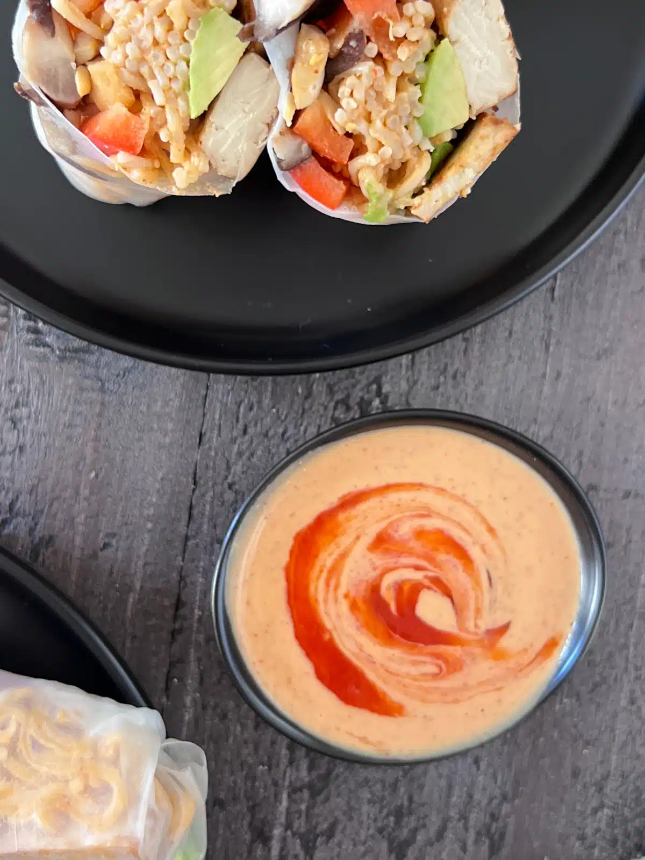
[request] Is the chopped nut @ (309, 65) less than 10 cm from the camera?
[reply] No
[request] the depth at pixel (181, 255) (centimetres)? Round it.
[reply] 29 cm
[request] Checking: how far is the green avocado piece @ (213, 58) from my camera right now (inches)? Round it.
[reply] 10 in
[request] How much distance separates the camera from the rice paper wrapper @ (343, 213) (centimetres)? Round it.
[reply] 27 cm
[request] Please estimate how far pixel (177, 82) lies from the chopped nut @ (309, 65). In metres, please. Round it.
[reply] 0.03 m
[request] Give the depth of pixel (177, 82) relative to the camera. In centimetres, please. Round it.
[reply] 25 cm
